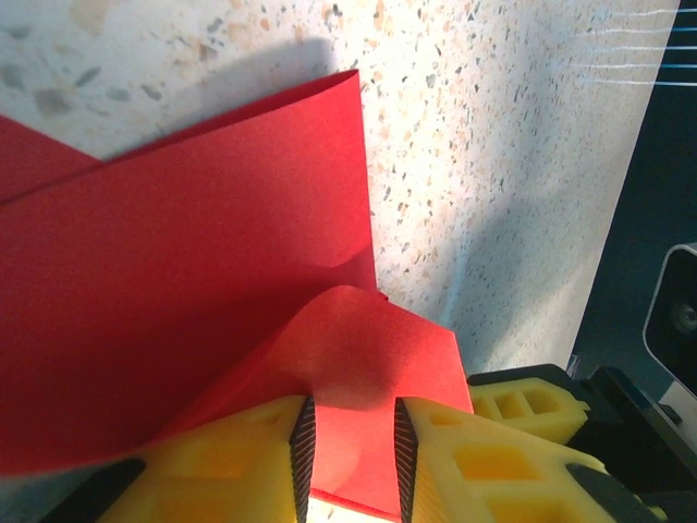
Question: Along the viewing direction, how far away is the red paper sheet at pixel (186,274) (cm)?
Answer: 6.3 cm

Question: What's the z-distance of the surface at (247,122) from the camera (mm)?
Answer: 63 mm

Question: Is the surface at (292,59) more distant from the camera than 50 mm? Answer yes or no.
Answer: yes

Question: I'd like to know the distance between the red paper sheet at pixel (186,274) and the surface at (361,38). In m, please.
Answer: 0.055 m

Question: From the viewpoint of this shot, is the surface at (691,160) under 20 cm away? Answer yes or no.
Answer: no

